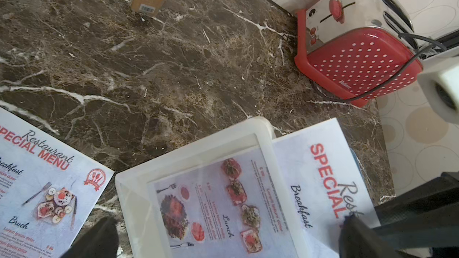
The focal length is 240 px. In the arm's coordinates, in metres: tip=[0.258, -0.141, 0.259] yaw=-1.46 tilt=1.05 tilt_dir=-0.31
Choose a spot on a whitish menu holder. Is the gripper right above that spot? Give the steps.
Whitish menu holder: pixel (248, 134)
Going straight down, the gripper lands at: (101, 222)
Gap right in the image ≈ 0.056 m
Gap up in the image ≈ 0.058 m
Image right, in the arm's axes = (cos(yaw), sin(yaw)) = (cos(-1.46), sin(-1.46)) = (0.111, -0.994)
Image up, in the arm's axes = (-sin(yaw), cos(yaw)) = (0.994, 0.111)
Move = gap right * image right + gap up * image up = 0.056 * (0.111, -0.994) + 0.058 * (0.994, 0.111) = (0.064, -0.049) m
New position = tip + move = (0.258, -0.141) + (0.064, -0.049) = (0.322, -0.190) m
Distance to move = sqrt(0.064^2 + (-0.049)^2) = 0.081 m
Lined up (within 0.02 m)? 0.081 >= 0.02, so no
